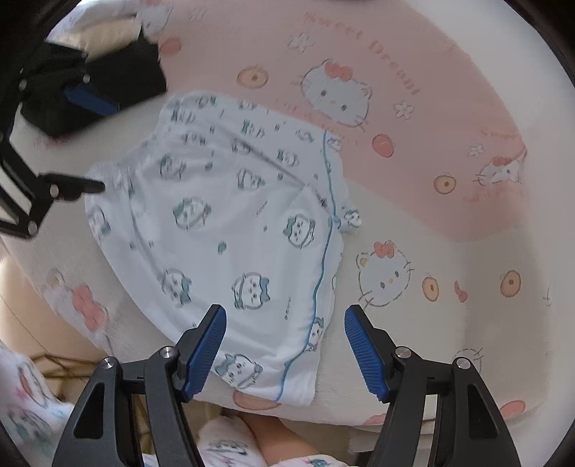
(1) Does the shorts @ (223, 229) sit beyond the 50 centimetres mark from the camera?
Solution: No.
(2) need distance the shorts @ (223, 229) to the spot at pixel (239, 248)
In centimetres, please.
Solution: It's about 2.7 centimetres.
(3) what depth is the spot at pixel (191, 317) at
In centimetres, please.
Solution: Roughly 17.6 centimetres from the viewpoint.
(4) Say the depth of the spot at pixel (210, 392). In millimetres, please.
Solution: The spot at pixel (210, 392) sits about 169 millimetres away.
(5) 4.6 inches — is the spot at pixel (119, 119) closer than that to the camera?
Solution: No.
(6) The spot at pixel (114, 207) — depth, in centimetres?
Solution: About 17.2 centimetres.
